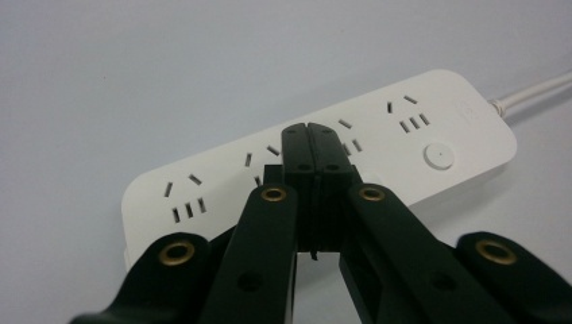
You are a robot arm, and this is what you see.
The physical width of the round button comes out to 1.5 centimeters.
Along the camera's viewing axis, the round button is 15.0 centimeters out.
